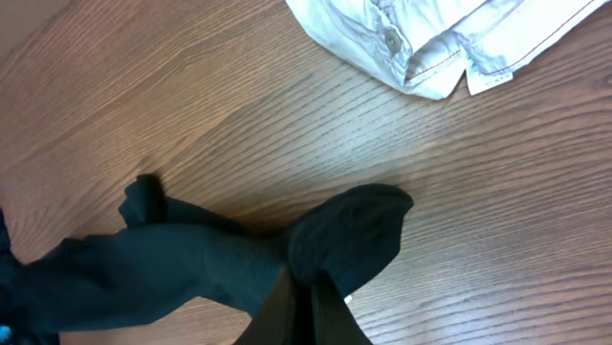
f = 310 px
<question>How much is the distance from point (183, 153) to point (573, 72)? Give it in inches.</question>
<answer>Approximately 17.2 in</answer>
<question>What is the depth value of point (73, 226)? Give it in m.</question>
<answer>Approximately 0.506 m</answer>
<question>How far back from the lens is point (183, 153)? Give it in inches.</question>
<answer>Approximately 16.6 in</answer>
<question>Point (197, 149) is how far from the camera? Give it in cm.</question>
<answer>Approximately 41.4 cm</answer>
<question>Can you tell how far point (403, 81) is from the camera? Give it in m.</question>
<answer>Approximately 0.252 m</answer>
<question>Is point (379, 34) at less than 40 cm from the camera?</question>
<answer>Yes</answer>
